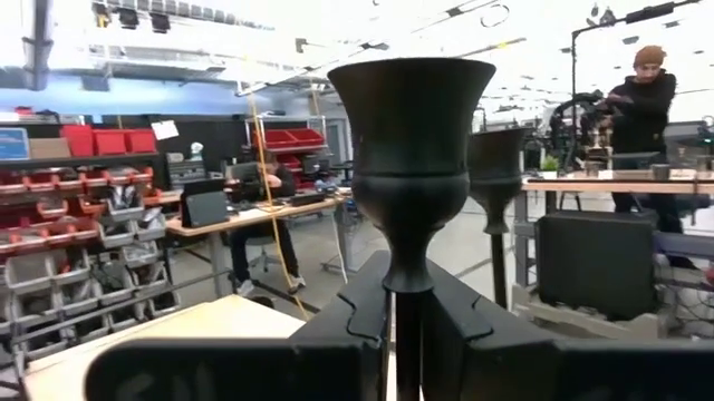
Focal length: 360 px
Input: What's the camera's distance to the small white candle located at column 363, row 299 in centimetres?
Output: I can't answer that: there isn't a small white candle in the photo.
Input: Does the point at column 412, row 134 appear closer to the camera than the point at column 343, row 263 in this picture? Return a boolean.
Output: True
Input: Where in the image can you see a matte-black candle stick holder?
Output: column 412, row 100
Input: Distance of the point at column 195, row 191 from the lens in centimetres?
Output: 207 cm.
